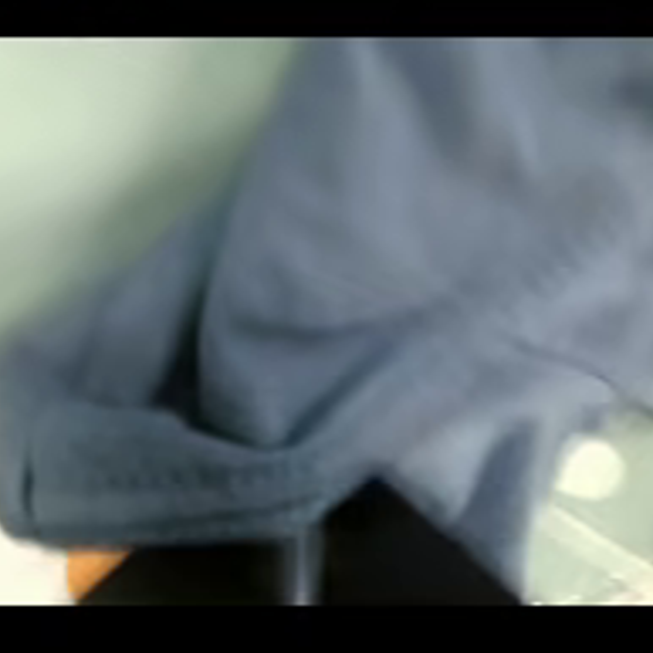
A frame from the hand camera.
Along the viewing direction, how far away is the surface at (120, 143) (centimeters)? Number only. 11.7
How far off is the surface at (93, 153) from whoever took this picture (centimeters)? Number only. 11.5
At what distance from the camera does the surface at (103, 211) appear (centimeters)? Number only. 12.1
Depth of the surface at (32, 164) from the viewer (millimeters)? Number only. 111
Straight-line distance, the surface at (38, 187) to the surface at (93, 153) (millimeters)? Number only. 9
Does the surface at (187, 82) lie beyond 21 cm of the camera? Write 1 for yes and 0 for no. 0
